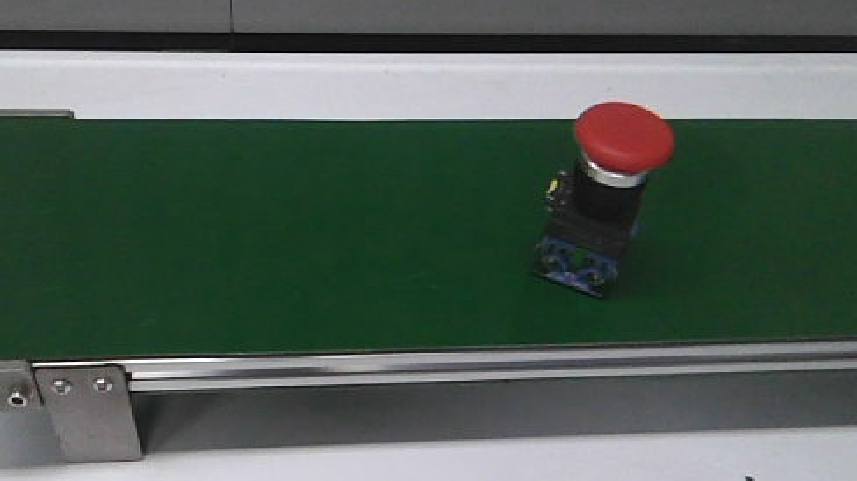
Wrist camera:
breadth of the red button located at (624, 139): 0.04 metres
